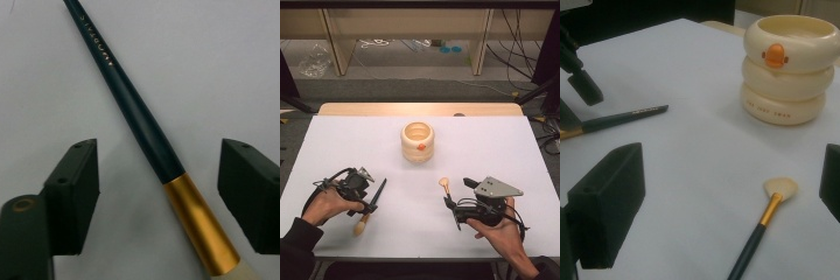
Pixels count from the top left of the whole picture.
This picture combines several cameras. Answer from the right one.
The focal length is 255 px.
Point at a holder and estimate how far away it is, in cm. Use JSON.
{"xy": [792, 70], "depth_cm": 24.5}
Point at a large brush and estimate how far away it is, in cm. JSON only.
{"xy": [585, 127], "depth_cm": 28.5}
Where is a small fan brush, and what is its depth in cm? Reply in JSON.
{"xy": [766, 219], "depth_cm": 19.5}
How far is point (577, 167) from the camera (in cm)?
24.9
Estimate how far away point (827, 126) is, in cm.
29.6
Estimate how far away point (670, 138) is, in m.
0.281
